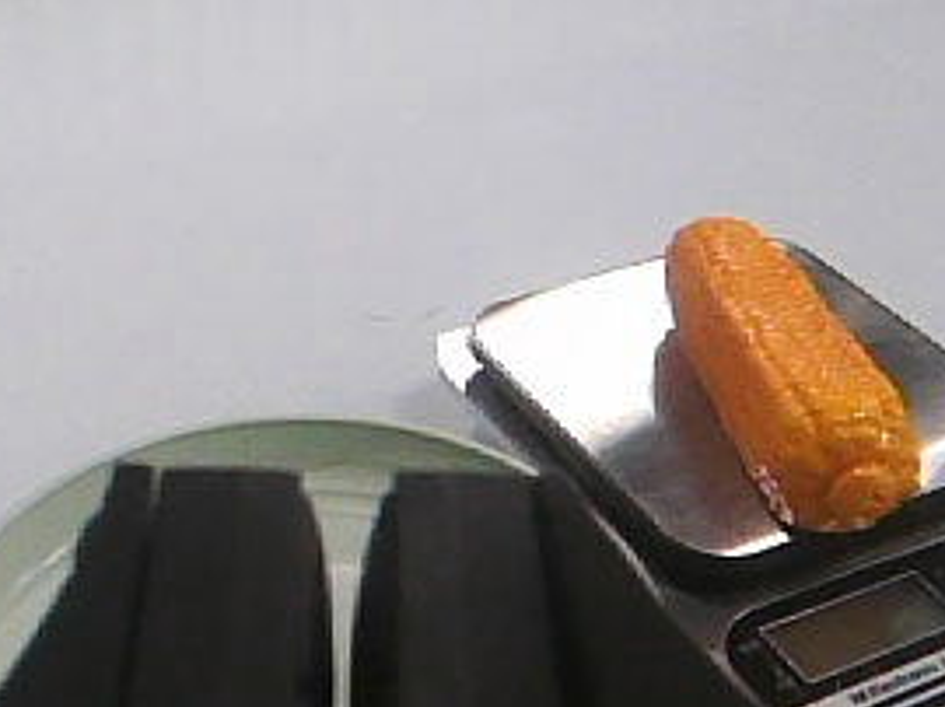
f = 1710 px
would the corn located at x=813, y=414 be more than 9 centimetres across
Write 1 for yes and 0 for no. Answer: 0
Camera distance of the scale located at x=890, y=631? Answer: Roughly 46.1 centimetres.
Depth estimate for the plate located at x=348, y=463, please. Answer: Roughly 53.1 centimetres.
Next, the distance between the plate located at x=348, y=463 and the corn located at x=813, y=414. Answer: Roughly 14.5 centimetres.
